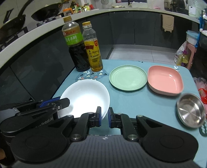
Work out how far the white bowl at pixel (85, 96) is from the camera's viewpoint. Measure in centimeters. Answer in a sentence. The white bowl at pixel (85, 96) appears at a camera distance of 18.9 centimeters.
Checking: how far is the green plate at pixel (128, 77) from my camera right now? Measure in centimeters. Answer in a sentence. The image puts the green plate at pixel (128, 77) at a depth of 36.5 centimeters.
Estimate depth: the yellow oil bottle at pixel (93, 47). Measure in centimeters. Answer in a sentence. The distance from the camera to the yellow oil bottle at pixel (93, 47) comes out to 35.0 centimeters.
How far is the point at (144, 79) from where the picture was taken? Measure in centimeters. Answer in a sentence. In this image, the depth of the point at (144, 79) is roughly 34.1 centimeters.
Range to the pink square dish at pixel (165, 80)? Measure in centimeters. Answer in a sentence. Seen from the camera, the pink square dish at pixel (165, 80) lies at a depth of 31.7 centimeters.
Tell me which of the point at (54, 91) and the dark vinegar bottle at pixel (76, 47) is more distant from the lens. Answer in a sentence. Comparing how far the point at (54, 91) and the dark vinegar bottle at pixel (76, 47) are from the camera, the farther is the point at (54, 91).
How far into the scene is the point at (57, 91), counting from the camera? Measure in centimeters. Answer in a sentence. Along the camera's viewing axis, the point at (57, 91) is 38.4 centimeters out.
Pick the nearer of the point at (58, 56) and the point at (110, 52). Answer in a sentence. Comparing the point at (58, 56) with the point at (110, 52), the nearer to the camera is the point at (58, 56).
